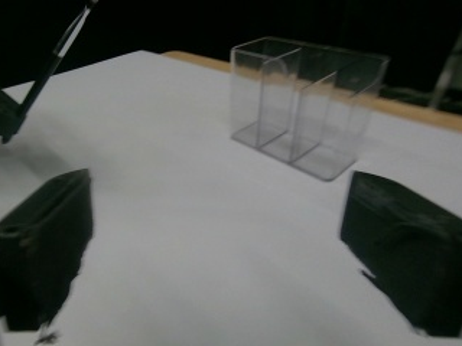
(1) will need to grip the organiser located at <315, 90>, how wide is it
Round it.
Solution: The width across the organiser located at <315, 90> works out to 5 inches.
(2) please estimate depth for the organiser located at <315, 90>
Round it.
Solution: The organiser located at <315, 90> lies at roughly 10 inches from the camera.
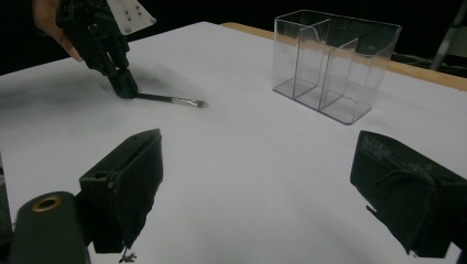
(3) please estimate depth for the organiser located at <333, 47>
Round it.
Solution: The organiser located at <333, 47> lies at roughly 10 inches from the camera.
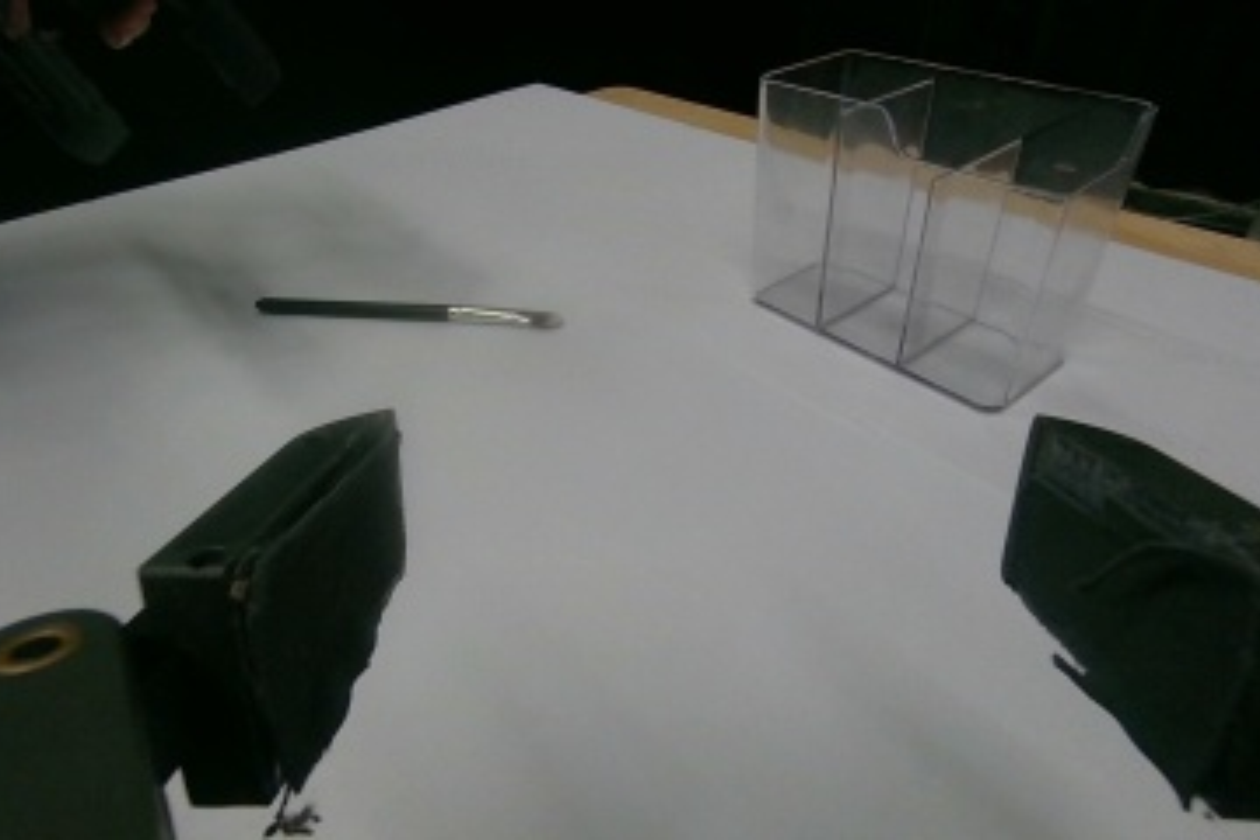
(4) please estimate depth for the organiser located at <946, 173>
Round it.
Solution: The organiser located at <946, 173> lies at roughly 10 inches from the camera.
